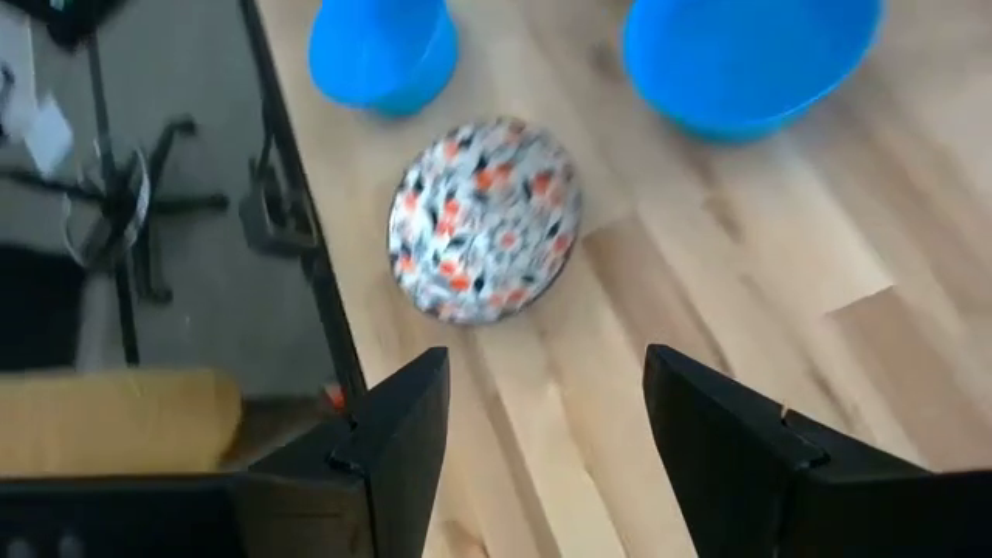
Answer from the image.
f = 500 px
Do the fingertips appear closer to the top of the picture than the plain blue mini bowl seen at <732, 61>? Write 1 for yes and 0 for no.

0.

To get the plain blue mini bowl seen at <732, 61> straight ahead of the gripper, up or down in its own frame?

It's up in the gripper's frame.

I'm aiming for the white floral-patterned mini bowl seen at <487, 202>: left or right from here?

Left, no doubt.

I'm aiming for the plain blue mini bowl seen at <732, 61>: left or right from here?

Right, no doubt.

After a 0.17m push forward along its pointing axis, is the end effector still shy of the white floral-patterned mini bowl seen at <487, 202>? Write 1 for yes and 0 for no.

1

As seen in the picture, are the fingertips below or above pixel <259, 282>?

In the picture, the fingertips are below pixel <259, 282>.

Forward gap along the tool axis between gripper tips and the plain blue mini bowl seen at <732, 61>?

Around 23.1cm to go.

